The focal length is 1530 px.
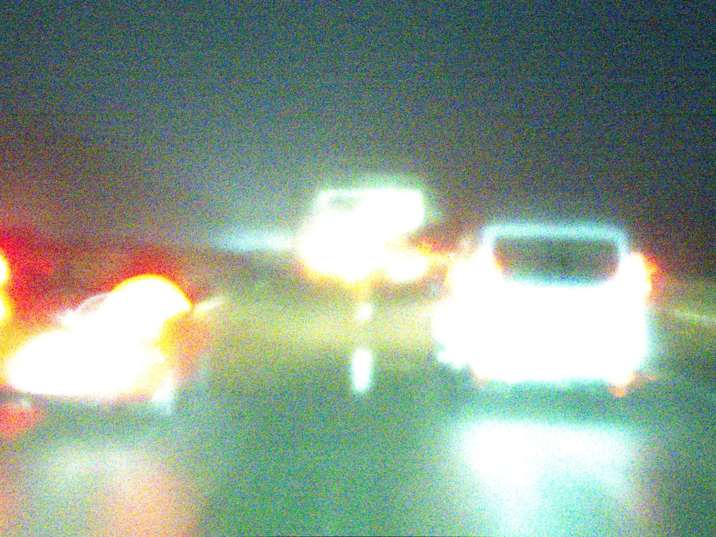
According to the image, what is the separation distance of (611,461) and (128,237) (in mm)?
4921

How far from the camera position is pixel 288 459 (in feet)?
36.3

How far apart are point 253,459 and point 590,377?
3649 millimetres

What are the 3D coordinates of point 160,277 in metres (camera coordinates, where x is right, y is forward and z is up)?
(-1.38, 10.72, -0.06)

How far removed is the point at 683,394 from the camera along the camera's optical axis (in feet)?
43.2

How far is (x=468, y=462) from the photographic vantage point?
36.7 feet

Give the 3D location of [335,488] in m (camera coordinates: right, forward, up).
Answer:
(-0.14, 9.87, -1.41)

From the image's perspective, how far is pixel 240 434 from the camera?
12288 mm

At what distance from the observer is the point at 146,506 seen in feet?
29.4

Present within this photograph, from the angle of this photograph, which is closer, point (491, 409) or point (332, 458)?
point (332, 458)

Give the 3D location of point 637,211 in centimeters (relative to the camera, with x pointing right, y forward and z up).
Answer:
(244, 1340, 49)

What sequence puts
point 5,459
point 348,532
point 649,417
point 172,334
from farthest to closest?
1. point 649,417
2. point 172,334
3. point 5,459
4. point 348,532

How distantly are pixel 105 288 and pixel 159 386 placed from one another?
0.78 m

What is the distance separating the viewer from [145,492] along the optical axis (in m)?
9.31

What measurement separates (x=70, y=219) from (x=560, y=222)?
4636mm

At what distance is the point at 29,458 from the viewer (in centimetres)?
1062

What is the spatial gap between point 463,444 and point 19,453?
3.63 meters

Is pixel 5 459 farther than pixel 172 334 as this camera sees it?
No

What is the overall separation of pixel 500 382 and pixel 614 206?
1.81m

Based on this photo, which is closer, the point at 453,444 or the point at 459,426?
the point at 453,444

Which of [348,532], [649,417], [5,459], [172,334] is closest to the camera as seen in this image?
[348,532]

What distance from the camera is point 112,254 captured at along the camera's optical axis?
36.7 feet

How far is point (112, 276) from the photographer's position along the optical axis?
427 inches
